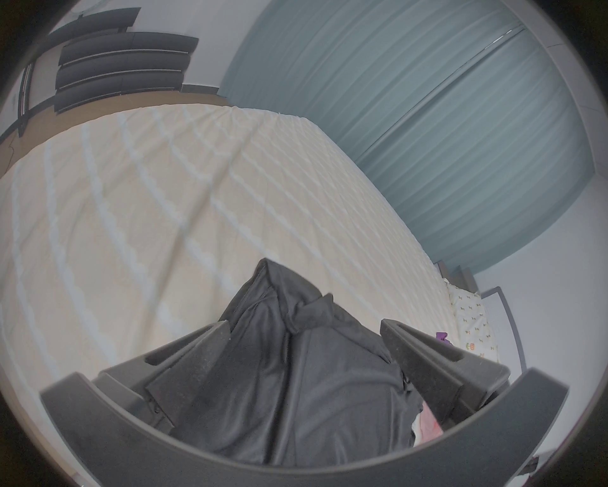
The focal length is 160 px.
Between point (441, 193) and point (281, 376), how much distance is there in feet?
5.10

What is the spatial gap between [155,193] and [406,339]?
0.30 meters

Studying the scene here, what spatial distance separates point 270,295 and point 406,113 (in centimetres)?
144.5

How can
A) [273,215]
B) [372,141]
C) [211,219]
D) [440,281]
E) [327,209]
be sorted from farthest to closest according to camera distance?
[372,141], [440,281], [327,209], [273,215], [211,219]

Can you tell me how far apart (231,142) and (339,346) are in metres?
0.46

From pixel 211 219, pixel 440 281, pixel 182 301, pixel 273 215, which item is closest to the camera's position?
pixel 182 301

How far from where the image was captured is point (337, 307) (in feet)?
0.83

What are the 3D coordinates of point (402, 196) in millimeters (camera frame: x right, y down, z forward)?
(826, -392, 1214)

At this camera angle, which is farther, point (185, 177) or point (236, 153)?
point (236, 153)

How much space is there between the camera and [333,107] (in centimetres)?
106.6

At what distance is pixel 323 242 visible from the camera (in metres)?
0.34

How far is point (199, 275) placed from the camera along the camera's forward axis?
6.59 inches

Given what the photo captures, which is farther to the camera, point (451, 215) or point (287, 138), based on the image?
point (451, 215)

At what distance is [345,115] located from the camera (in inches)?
42.09

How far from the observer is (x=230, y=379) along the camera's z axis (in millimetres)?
128

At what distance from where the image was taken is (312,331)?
0.701 ft

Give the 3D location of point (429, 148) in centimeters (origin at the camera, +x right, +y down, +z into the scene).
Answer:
(94.4, -71.0, 93.3)

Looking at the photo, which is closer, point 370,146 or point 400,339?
point 400,339

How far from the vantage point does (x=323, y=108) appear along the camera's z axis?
1.10 meters

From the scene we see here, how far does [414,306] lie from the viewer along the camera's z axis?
488 mm

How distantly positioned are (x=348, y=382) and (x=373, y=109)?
59.21 inches

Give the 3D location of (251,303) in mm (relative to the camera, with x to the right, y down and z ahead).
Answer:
(-62, 72, 185)

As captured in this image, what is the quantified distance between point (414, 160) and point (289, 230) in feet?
4.26
